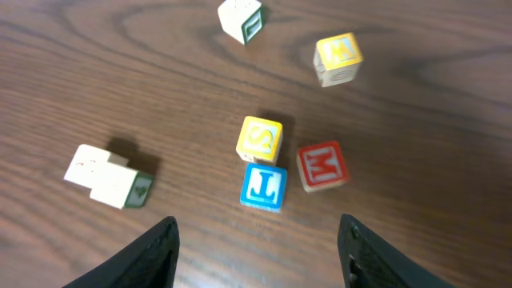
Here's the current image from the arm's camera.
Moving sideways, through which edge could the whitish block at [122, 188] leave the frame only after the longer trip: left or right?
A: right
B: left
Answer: A: right
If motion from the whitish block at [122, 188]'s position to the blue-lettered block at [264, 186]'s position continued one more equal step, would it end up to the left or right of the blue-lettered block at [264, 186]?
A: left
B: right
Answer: B: right
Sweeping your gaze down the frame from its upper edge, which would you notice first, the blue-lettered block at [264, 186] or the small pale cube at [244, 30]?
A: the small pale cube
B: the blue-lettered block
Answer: A: the small pale cube
